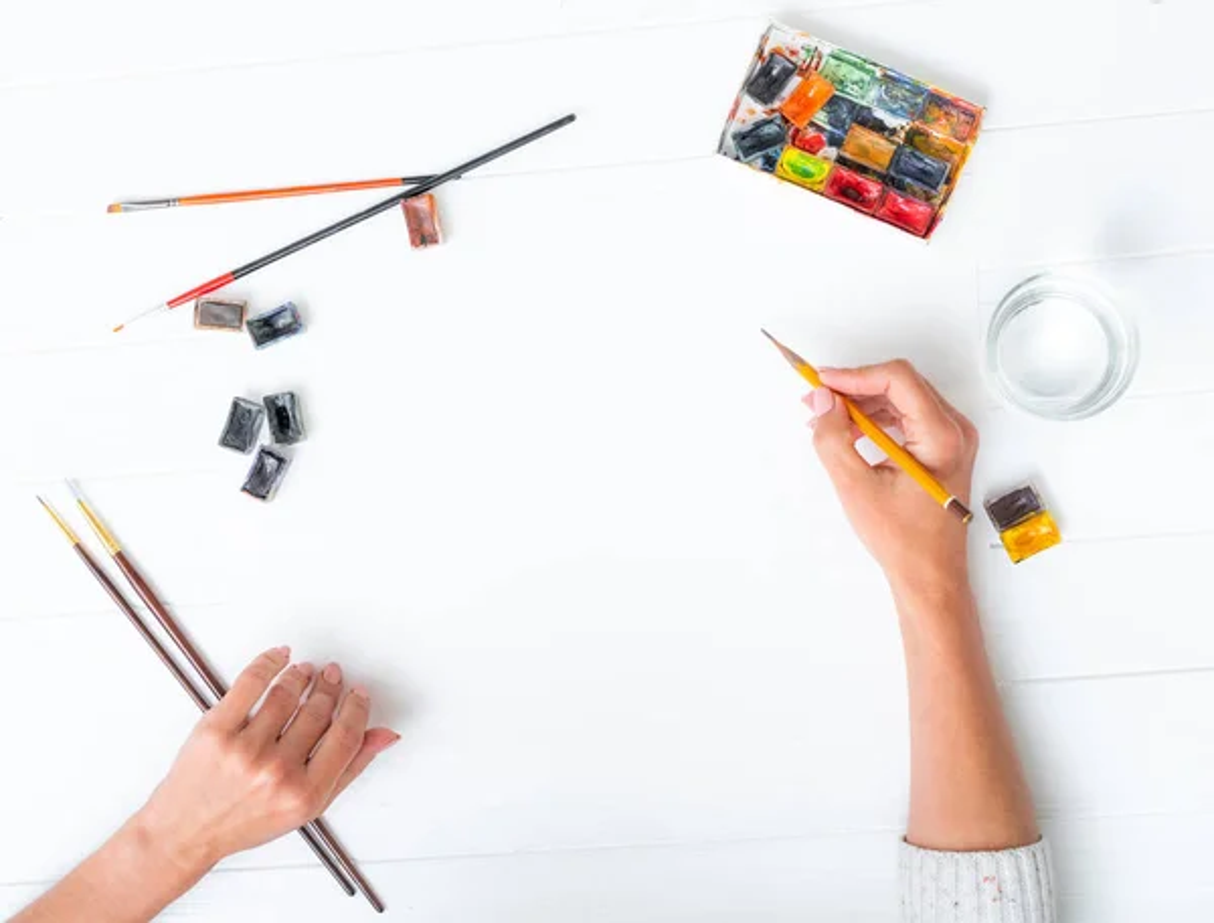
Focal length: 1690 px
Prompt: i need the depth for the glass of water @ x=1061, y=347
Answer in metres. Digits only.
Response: 0.894

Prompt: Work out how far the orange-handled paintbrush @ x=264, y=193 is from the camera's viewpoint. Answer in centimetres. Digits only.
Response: 91.3

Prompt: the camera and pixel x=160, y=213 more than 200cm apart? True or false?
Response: false

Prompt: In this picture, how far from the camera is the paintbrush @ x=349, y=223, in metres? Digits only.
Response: 0.909

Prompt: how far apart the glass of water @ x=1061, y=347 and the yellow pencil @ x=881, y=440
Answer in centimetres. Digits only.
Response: 11.5

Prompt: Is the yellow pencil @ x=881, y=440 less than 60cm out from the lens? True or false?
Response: false

